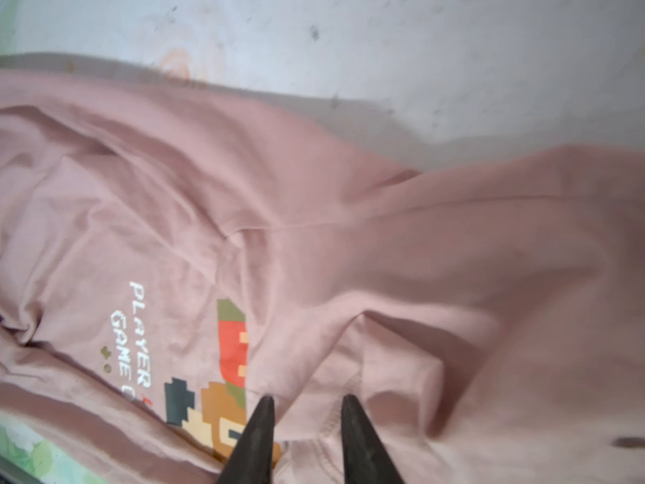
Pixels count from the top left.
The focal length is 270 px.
Seen from the camera, the point at <170, 109> lies at a depth of 14 centimeters.
The point at <256, 407> lies at roughly 8 centimeters from the camera.
The range from the camera to the point at <329, 67> is 13 centimeters.
